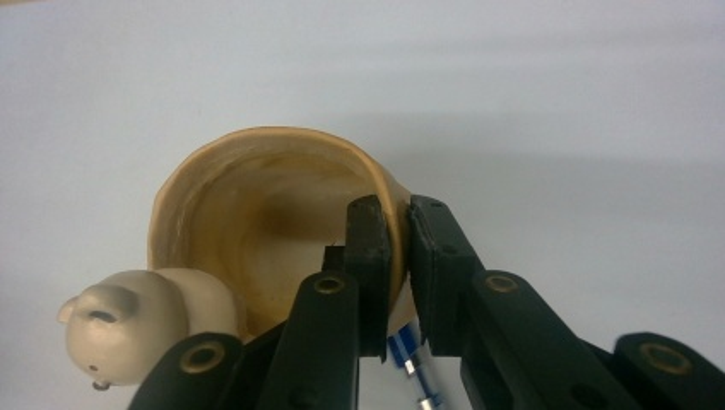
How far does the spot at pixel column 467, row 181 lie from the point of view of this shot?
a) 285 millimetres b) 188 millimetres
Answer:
b) 188 millimetres
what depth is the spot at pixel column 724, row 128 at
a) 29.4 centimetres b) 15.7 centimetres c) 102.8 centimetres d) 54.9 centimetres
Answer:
b) 15.7 centimetres
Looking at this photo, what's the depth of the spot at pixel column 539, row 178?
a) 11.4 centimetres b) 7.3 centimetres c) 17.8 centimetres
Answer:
c) 17.8 centimetres
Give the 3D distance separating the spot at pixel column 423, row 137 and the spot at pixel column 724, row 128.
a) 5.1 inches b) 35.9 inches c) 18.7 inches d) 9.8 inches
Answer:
a) 5.1 inches
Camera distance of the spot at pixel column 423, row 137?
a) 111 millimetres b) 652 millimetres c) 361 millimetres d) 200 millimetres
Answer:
d) 200 millimetres
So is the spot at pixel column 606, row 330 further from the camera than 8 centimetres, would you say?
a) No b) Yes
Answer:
b) Yes
